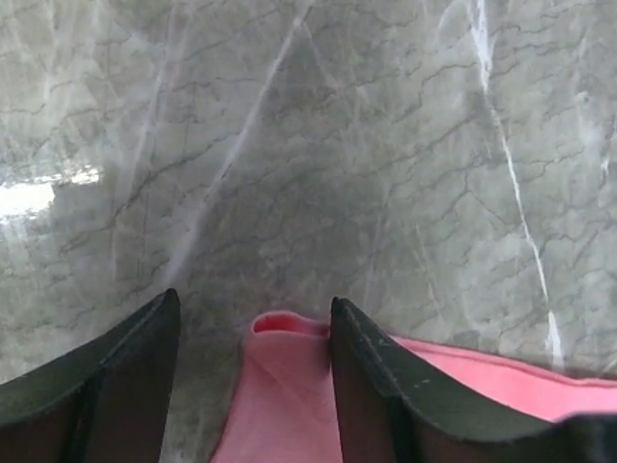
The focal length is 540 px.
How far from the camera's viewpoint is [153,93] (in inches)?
5.58

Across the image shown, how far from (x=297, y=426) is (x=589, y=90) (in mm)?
142

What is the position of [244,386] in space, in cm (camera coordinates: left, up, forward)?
(1.9, -4.6, 16.1)

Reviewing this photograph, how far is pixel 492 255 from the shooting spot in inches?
7.03

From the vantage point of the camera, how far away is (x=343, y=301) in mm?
145

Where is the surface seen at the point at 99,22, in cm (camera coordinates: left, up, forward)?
(5.3, 5.3, 13.5)

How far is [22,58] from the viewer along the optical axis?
0.432 feet

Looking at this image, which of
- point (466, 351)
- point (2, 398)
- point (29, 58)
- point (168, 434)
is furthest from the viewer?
point (466, 351)

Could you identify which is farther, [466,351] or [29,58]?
[466,351]

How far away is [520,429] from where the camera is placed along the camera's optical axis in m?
0.066

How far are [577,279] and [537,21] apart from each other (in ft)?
0.281

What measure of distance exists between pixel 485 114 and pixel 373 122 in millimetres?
37

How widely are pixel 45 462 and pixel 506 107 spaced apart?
158 mm

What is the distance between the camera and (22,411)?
0.067m

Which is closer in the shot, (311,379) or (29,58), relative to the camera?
(29,58)

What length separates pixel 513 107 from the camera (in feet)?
0.567

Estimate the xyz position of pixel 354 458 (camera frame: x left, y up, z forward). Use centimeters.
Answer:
(-0.9, -4.4, 10.4)

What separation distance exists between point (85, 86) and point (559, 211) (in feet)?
0.494

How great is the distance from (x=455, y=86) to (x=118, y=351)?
123 millimetres

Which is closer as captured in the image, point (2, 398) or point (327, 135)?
point (2, 398)

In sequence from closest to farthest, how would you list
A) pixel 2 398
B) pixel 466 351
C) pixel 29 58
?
pixel 2 398 < pixel 29 58 < pixel 466 351

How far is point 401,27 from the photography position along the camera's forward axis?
6.24 inches

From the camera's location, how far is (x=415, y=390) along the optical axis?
85 mm
